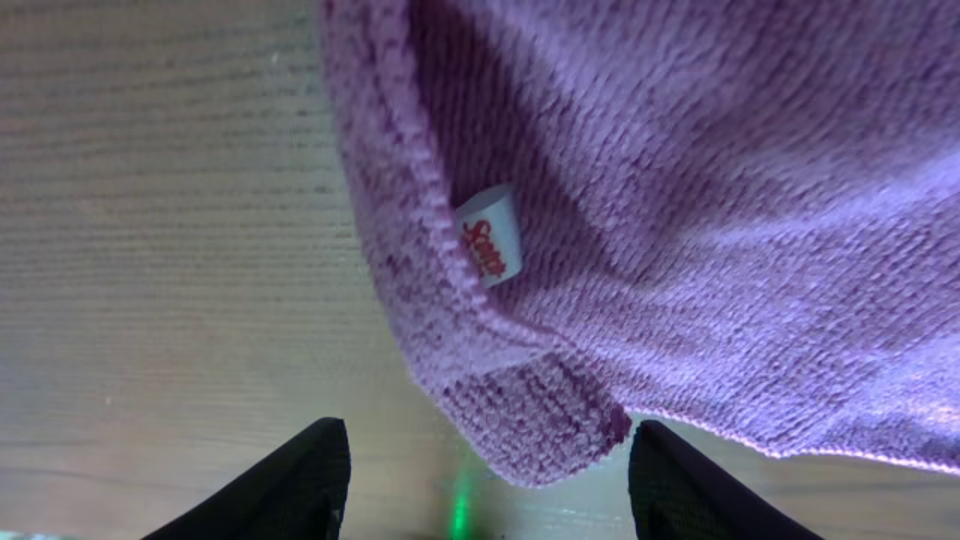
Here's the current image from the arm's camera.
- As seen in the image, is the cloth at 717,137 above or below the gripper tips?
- above
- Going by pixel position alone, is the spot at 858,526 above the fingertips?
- no
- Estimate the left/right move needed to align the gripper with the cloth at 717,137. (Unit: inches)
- 1.4 inches to the right
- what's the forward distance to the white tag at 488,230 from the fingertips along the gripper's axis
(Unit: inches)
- approximately 0.4 inches
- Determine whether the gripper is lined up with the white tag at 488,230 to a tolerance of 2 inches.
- yes
